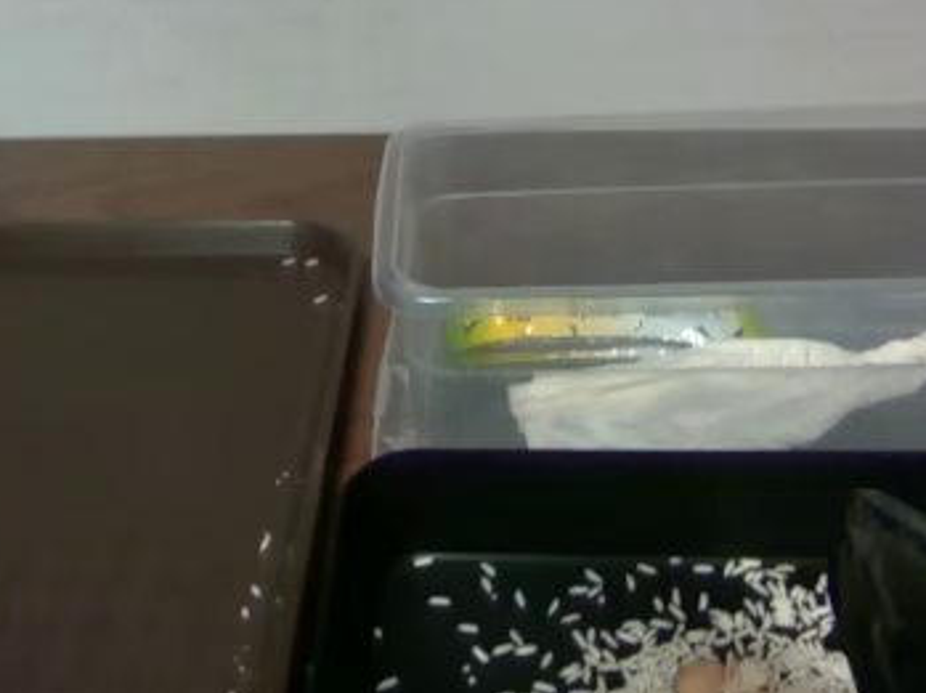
What is the current distance between the fingertips and the black tray seen at (542, 513) (inches)? Roughly is fine.
=> 8
Lateral offset direction of the dark brown serving tray seen at (88, 370) relative to the TCP: left or right?
=> left
How far forward until the jaws are level with the dark brown serving tray seen at (88, 370) (inches)? Roughly is fine.
=> 10
